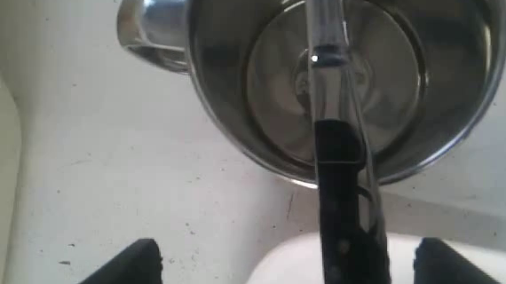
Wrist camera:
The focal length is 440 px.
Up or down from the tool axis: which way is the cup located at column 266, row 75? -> Up.
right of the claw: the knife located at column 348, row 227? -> Yes.
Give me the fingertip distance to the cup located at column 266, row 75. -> 9.6 cm.
